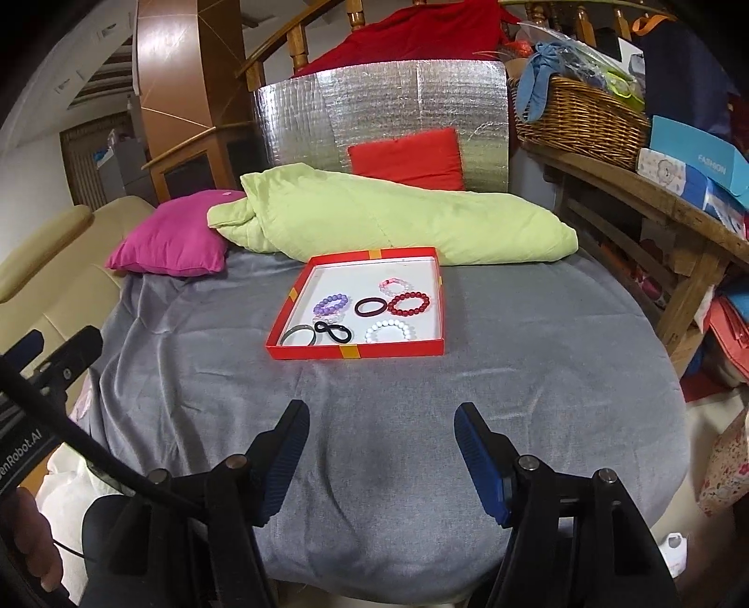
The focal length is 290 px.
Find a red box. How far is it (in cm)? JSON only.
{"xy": [401, 260], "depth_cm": 57.6}
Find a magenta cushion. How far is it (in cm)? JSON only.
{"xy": [175, 243], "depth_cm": 59.9}
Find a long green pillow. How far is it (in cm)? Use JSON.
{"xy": [303, 212], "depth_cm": 56.7}
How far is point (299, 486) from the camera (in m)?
0.276
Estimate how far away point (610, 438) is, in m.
0.251
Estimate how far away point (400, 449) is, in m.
0.295
